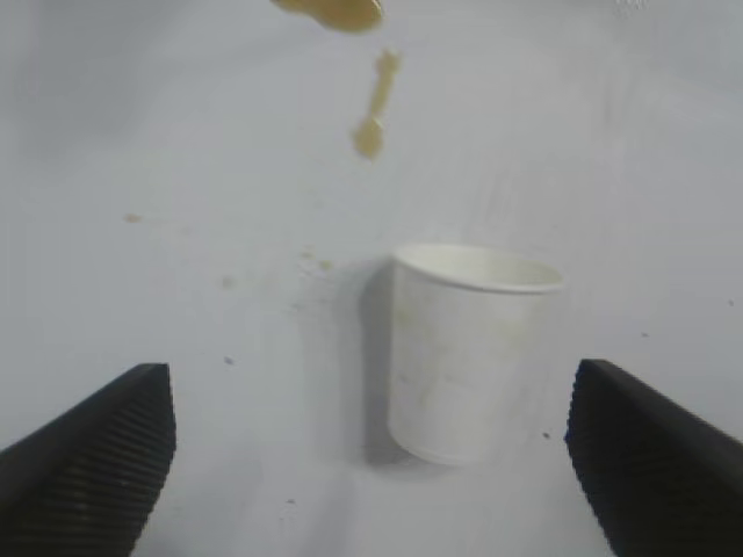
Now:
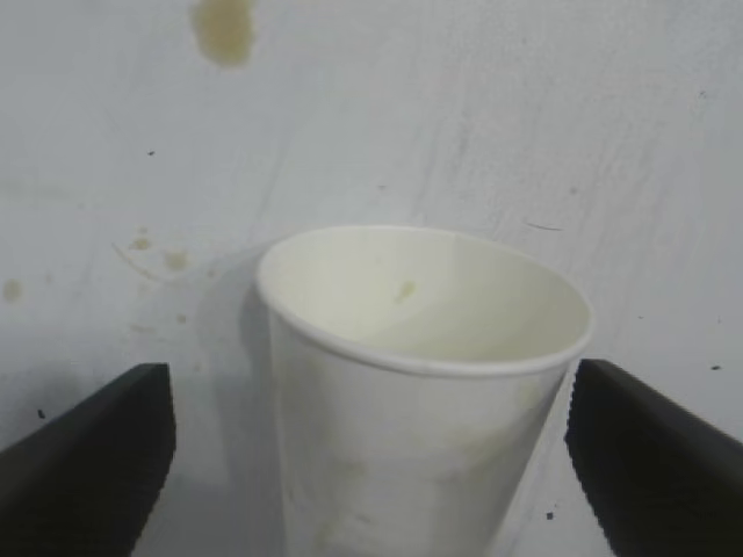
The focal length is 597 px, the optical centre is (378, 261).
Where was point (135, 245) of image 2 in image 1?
[302, 255]
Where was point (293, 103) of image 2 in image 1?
[396, 178]
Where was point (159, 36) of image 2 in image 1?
[328, 142]
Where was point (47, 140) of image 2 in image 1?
[262, 195]
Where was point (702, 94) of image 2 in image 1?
[616, 177]
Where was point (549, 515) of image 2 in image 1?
[546, 435]
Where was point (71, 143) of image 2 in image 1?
[275, 197]
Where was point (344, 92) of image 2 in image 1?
[423, 172]
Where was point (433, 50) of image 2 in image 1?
[471, 151]
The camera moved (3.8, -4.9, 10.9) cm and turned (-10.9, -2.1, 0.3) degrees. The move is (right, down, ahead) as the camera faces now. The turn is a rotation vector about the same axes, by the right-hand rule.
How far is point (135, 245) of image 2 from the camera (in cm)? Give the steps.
Match in image 1: (302, 255)
Lens distortion: small
Without the rotation = (302, 255) rotated by (10.9, 2.1, -0.3) degrees = (323, 140)
Parallax in x = 323 - 135 = 188 px
Pixels from centre = 323 - 378 = -55 px
Depth = (focal length · move right - pixels from centre · move ahead) / parallax = (597 · 3.8 - (-55) · 10.9) / 188 = (2268.6 - (-599.5)) / 188 = 2868.1 / 188 = 15.3 cm
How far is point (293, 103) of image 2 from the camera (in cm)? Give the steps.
Match in image 1: (396, 178)
Lens distortion: small
Without the rotation = (396, 178) rotated by (10.9, 2.1, -0.3) degrees = (419, 57)
Parallax in x = 419 - 293 = 126 px
Pixels from centre = 419 - 378 = 41 px
Depth = (focal length · move right - pixels from centre · move ahead) / parallax = (597 · 3.8 - 41 · 10.9) / 126 = (2268.6 - 446.9) / 126 = 1821.7 / 126 = 14.5 cm
